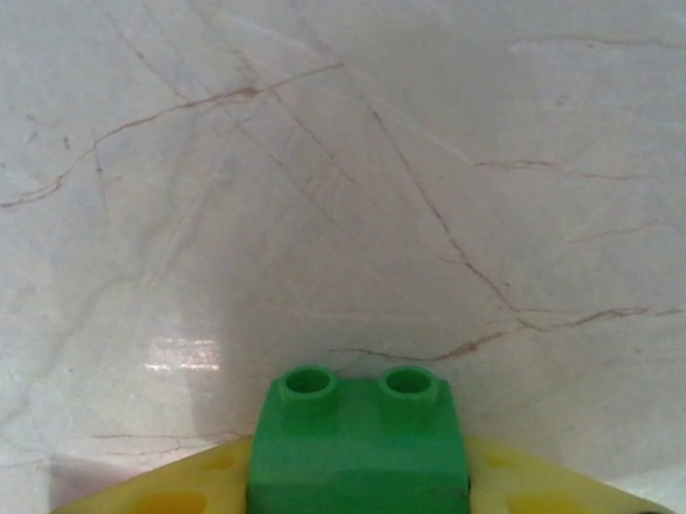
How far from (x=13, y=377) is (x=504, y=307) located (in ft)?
0.306

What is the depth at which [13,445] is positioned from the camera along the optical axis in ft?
0.337

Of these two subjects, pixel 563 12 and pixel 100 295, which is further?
pixel 100 295

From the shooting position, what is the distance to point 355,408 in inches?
3.15

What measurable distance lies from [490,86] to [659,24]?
0.074 ft

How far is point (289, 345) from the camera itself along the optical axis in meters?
0.088

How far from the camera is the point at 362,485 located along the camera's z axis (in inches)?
2.72

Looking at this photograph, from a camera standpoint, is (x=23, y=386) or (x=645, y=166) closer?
(x=645, y=166)

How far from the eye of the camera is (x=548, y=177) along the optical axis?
0.243 feet

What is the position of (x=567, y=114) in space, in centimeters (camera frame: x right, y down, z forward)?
(3.2, -2.0, 7.1)

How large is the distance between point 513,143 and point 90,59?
64 mm

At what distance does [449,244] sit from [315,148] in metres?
0.026

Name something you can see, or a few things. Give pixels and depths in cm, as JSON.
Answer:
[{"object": "desk", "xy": [327, 157], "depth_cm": 7.7}, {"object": "green brick", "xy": [355, 477], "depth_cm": 6.9}]

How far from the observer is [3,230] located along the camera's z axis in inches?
3.41

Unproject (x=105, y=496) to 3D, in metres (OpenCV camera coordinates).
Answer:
(-0.032, 0.033, 0.067)

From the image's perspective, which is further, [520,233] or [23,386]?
[23,386]

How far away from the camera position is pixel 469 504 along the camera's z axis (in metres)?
0.066

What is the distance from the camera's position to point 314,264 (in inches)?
3.25
